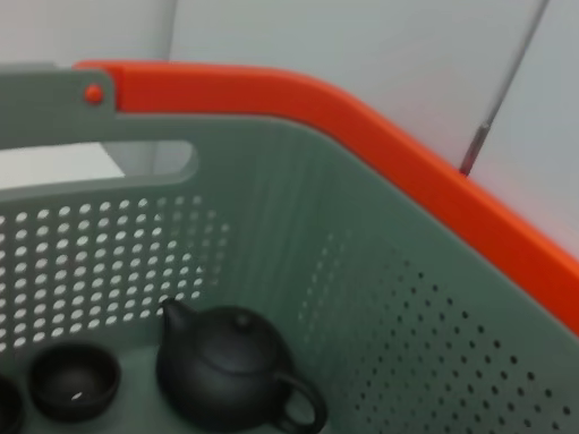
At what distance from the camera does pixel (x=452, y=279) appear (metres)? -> 0.32 m, roughly.
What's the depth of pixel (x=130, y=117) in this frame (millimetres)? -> Estimated at 318 mm.
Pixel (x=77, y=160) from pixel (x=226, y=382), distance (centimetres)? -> The distance is about 28 cm.
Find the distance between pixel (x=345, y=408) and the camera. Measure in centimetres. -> I'd say 41 cm.
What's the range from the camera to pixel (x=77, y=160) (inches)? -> Maybe 23 in.
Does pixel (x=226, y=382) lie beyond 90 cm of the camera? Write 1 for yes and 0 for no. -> 0
